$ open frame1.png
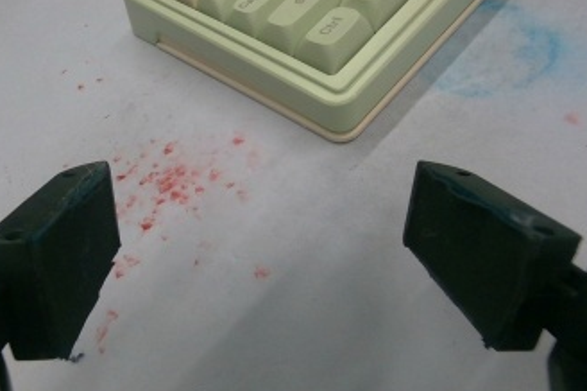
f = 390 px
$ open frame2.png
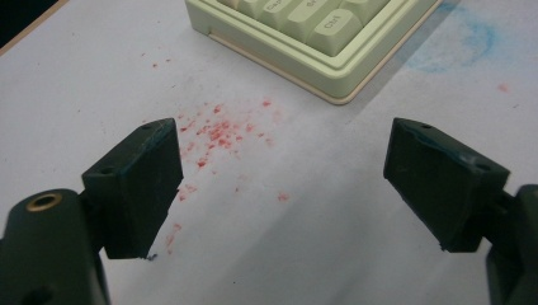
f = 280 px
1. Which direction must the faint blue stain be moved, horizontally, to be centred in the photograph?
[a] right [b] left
b
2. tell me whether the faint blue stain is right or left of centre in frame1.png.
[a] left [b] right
b
